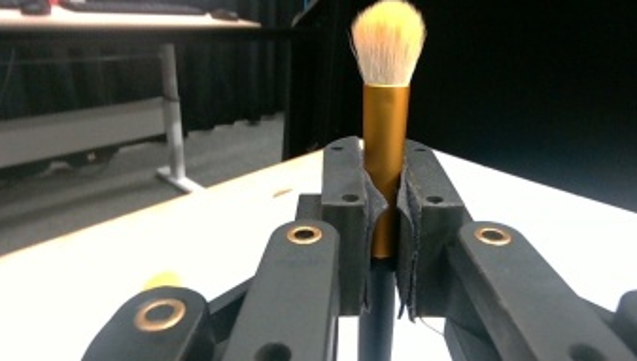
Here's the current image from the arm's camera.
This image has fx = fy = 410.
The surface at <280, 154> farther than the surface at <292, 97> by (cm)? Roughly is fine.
81

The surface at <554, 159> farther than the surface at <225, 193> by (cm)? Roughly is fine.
50

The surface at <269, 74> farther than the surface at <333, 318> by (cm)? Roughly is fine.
257

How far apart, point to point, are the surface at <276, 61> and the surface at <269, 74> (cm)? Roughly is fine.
10

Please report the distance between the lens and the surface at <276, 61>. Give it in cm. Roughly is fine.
265

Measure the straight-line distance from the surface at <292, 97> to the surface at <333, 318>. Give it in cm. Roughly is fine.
148

